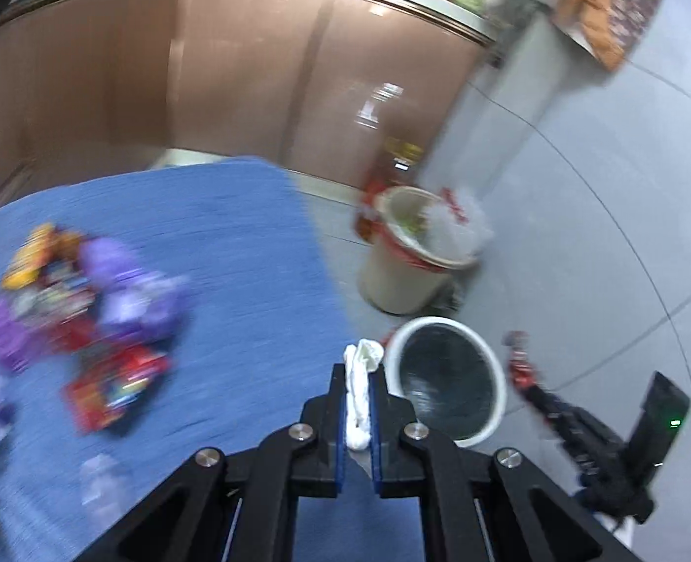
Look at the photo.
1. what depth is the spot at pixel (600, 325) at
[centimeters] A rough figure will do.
Around 36 cm.
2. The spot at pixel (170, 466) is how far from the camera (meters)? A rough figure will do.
0.14 m, roughly.
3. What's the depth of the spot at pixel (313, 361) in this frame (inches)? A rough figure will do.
Approximately 9 in.
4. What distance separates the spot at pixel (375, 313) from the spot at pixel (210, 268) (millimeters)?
That's roughly 657 mm.
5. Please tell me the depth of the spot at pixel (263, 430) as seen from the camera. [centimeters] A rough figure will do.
The depth is 18 cm.
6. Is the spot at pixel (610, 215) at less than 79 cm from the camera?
yes
